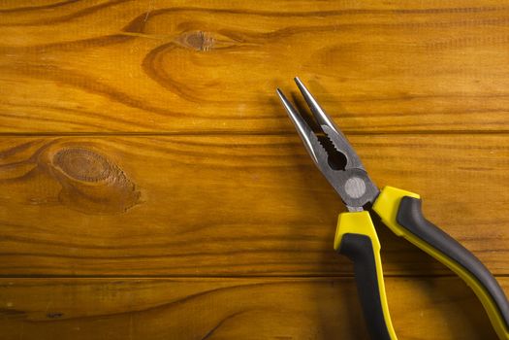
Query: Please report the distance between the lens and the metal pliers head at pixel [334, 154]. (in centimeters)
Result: From where the picture was taken, the metal pliers head at pixel [334, 154] is about 53.7 cm away.
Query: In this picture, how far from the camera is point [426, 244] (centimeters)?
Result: The camera is separated from point [426, 244] by 51.4 cm.
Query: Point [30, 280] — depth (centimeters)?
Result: Point [30, 280] is at a depth of 55.7 cm.
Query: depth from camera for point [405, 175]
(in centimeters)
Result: From the viewpoint of this photo, point [405, 175] is 54.9 cm away.
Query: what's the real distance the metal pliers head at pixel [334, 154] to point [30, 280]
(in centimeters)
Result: A string stretched from the metal pliers head at pixel [334, 154] to point [30, 280] would measure 18.4 cm.
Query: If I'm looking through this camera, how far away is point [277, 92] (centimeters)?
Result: Point [277, 92] is at a depth of 53.9 cm.
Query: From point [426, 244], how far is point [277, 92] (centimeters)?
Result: The distance of point [426, 244] from point [277, 92] is about 11.4 cm.
